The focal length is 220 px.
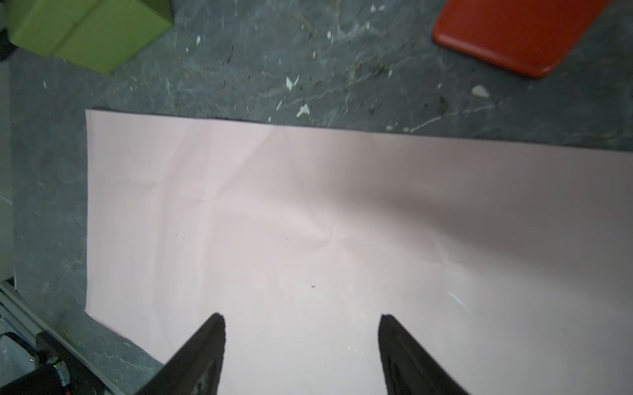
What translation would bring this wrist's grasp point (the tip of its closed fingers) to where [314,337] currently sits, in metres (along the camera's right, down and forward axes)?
(0.010, 0.056, 0.085)

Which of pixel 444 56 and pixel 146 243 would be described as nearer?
pixel 444 56

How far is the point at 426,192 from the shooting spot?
0.465 feet

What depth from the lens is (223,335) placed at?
0.093 meters

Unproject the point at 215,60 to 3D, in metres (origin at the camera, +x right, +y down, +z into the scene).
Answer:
(-0.081, -0.119, 0.205)

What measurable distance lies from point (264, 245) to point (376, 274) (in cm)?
9.4

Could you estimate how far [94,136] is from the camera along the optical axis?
0.973 ft

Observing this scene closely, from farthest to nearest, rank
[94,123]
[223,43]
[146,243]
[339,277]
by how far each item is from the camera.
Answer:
1. [94,123]
2. [146,243]
3. [223,43]
4. [339,277]

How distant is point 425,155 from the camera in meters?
0.141

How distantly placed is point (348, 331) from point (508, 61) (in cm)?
18.4

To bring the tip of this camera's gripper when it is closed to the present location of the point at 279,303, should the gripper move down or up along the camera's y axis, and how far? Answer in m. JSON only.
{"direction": "down", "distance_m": 0.035}

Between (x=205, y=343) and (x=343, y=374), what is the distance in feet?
0.464

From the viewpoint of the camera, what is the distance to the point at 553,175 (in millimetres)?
117

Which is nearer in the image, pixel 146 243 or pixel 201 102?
pixel 201 102

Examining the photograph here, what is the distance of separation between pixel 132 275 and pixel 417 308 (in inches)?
12.55

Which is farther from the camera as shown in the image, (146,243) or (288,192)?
(146,243)

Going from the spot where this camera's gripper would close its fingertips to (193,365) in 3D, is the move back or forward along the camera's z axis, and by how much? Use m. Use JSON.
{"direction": "back", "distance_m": 0.027}

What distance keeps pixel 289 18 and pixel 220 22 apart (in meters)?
0.072

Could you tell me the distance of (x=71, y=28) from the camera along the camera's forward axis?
8.16 inches

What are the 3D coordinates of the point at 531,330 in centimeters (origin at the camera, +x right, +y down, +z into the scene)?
(12.9, 7.0, 12.5)

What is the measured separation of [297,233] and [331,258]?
0.033 metres

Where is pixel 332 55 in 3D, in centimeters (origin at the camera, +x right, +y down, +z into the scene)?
(2.1, -9.7, 16.1)

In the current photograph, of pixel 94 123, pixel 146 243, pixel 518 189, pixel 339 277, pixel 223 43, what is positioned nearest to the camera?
pixel 518 189

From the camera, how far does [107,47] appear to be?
0.234 meters

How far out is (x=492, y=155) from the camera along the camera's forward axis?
0.417 feet

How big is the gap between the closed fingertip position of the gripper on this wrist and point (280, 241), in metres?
0.096

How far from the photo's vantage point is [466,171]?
13.3 cm
